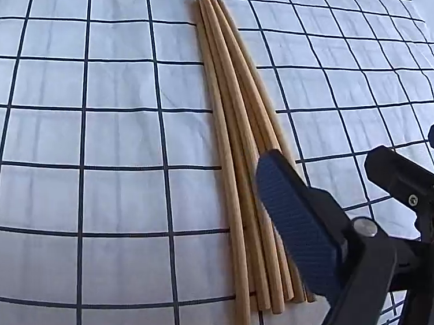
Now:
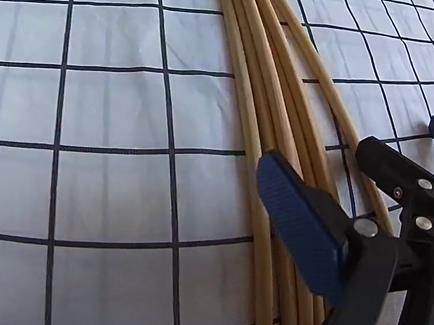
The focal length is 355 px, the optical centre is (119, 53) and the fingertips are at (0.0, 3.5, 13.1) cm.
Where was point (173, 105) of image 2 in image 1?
[166, 134]
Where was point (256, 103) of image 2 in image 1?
[229, 131]
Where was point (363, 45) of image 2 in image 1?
[323, 80]
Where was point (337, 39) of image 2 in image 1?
[299, 77]
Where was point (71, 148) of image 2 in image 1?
[92, 167]
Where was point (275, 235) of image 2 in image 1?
[248, 228]
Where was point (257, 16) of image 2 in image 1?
[229, 63]
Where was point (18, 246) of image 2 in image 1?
[55, 239]
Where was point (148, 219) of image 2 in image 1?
[151, 216]
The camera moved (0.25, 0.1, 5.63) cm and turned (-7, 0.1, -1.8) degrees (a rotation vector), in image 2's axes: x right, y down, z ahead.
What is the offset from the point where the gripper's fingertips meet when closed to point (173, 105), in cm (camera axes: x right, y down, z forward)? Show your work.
Same point in image 1: (166, 134)
Lens distortion: too large to triangulate
Estimated depth ≈ 15.4 cm
Right of the camera = (x - centre x) * depth / focal length = (173 - 119) * 15.4 / 355 = 2.3 cm
Down from the camera = (y - centre y) * depth / focal length = (105 - 53) * 15.4 / 355 = 2.3 cm
From the fingertips = (right, down, depth) - fingertips = (2.3, 2.3, 15.4) - (0.0, 3.5, 13.1) = (2.3, -1.2, 2.3) cm
Would the fingertips close on that exact spot? no
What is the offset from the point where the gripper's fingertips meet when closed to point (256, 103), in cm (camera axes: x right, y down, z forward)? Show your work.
Same point in image 1: (229, 131)
Lens distortion: noticeable, but triangulation still works here
Without the rotation = (229, 131) rotated by (7, -0.1, 1.8) degrees = (224, 90)
Disparity in x = 224 - 256 = -32 px
Pixels from centre = 224 - 119 = 105 px
Depth = (focal length * move right - pixels from centre * move ahead) / disparity = (355 * 0.25 - 105 * 5.63) / (-32) = (88.75 - 591.15) / (-32) = -502.4 / (-32) = 15.7 cm
Right of the camera ≈ 6.5 cm
Down from the camera ≈ 2.3 cm
From the fingertips = (right, down, depth) - fingertips = (6.5, 2.3, 15.7) - (0.0, 3.5, 13.1) = (6.5, -1.2, 2.6) cm
Would the fingertips close on that exact spot? no
